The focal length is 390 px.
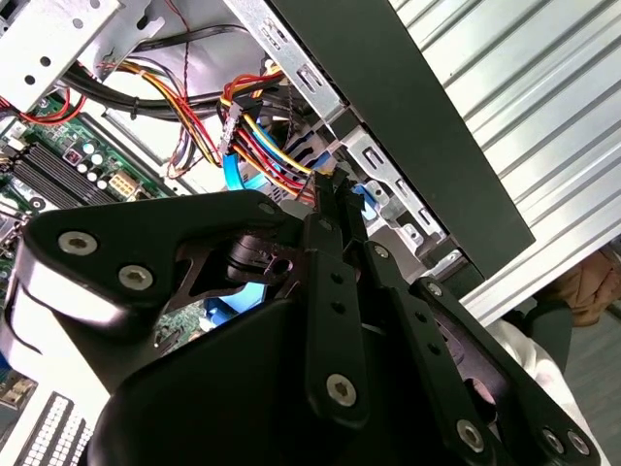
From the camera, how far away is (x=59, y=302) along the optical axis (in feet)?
0.22

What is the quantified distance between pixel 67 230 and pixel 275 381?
0.157 feet

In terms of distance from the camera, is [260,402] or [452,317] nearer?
[260,402]

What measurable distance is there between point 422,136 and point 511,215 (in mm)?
72

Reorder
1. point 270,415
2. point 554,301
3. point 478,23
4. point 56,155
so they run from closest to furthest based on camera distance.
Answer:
point 270,415 → point 56,155 → point 478,23 → point 554,301

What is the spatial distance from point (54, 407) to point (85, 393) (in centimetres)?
41.4

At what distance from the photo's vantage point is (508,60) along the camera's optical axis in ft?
1.12

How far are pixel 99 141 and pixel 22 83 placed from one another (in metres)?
0.16

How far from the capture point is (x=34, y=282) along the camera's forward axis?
0.07 metres

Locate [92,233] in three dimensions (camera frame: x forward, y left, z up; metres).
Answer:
(0.074, 0.042, -0.001)

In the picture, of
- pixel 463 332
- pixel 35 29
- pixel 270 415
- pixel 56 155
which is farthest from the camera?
pixel 56 155

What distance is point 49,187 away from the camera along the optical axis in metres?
0.31

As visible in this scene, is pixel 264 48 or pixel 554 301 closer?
pixel 264 48

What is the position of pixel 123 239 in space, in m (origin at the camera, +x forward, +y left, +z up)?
(0.076, 0.037, -0.002)

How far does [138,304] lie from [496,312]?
1.646 feet

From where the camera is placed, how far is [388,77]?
0.16m

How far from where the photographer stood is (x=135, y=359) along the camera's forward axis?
0.07 metres

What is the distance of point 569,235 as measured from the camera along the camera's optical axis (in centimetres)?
44.1

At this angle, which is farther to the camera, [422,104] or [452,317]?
[422,104]

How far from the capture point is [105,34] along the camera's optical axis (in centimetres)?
23.4

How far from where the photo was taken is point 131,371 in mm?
69

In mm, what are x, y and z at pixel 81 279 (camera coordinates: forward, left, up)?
(64, 38, -8)

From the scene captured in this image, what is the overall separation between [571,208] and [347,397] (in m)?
0.46
